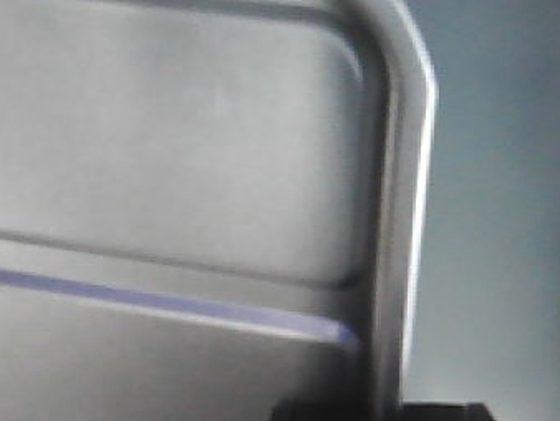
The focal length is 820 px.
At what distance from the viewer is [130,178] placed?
0.136 m

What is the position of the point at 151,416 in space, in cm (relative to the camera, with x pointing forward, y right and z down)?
(14.5, -2.2, 3.6)

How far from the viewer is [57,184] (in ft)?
0.460

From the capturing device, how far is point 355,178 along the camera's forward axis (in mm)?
117

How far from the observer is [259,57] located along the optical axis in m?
0.119

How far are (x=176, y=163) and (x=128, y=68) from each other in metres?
0.016

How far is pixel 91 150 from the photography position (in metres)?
0.137

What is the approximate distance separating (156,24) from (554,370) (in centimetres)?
13.3

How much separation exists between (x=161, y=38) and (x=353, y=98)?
0.031m

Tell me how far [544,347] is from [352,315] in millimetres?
98

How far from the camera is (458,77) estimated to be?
193 millimetres

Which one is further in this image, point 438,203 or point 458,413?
point 438,203

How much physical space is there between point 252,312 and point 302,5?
49 millimetres

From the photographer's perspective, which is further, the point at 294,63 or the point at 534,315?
the point at 534,315

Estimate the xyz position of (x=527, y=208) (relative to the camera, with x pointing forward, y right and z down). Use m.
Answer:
(0.191, 0.059, -0.001)

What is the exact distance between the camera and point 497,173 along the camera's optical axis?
0.629 feet

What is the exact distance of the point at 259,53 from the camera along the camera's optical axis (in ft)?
0.390

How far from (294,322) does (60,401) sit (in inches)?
1.91

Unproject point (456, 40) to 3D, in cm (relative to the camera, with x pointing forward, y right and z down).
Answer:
(19.3, 4.2, -4.1)

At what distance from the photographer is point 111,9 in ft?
0.422
